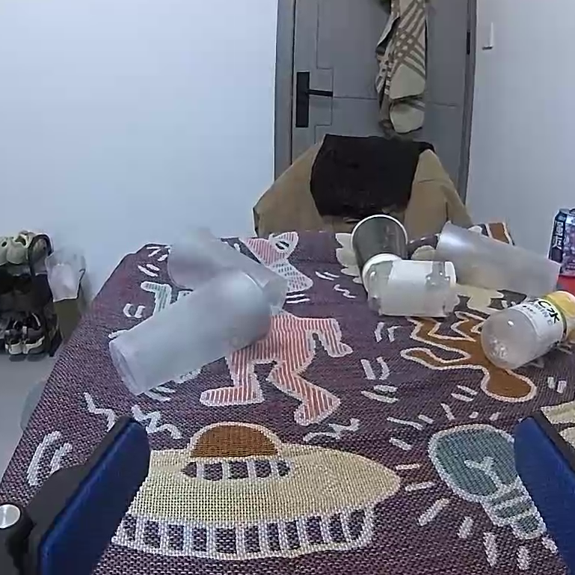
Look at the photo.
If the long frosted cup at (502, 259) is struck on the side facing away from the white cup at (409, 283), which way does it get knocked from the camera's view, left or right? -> Left
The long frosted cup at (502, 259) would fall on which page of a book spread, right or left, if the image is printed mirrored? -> Left
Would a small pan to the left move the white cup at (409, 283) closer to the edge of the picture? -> Yes
